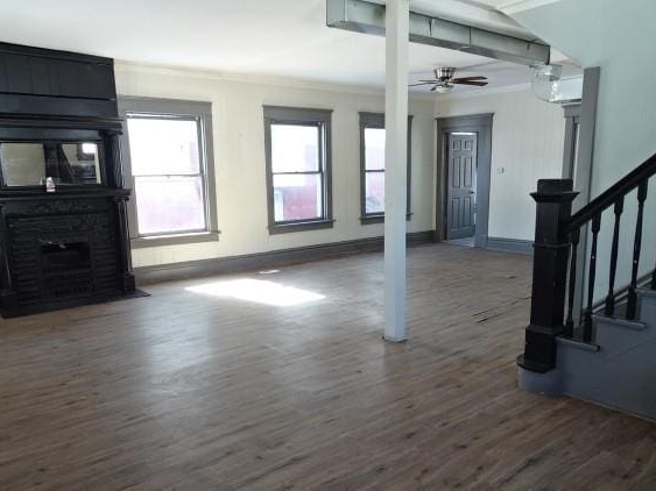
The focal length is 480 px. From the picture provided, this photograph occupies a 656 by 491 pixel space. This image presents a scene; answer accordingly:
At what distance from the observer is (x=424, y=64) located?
6.04m

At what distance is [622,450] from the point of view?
93.3 inches

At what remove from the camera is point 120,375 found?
11.0 ft

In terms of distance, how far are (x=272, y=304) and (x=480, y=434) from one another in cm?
292

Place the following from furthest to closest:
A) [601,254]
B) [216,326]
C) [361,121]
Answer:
1. [361,121]
2. [216,326]
3. [601,254]

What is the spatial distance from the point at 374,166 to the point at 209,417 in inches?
250

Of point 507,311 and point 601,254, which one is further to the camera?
point 507,311

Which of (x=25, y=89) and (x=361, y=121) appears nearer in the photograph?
(x=25, y=89)

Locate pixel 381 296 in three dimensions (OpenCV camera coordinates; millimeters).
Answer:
(595, 564, 5358)

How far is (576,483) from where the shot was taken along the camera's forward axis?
83.8 inches

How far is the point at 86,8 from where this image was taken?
3.75 m

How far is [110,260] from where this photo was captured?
5.50 metres

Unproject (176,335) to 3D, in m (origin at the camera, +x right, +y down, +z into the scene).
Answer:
(-1.31, 0.78, 4.14)

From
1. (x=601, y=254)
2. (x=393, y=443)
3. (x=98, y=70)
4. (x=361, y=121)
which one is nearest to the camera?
(x=393, y=443)

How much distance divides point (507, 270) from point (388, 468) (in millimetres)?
4942

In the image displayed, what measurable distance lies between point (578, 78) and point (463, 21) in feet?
8.06

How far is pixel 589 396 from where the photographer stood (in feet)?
9.34

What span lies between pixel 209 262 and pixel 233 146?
65.2 inches

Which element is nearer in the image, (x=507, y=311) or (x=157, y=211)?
(x=507, y=311)

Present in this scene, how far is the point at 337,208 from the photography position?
7.96 m

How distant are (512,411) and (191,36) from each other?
13.9ft

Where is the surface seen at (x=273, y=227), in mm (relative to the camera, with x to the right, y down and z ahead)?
(-822, -270, 7191)

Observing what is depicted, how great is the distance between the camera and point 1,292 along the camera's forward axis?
15.8 ft
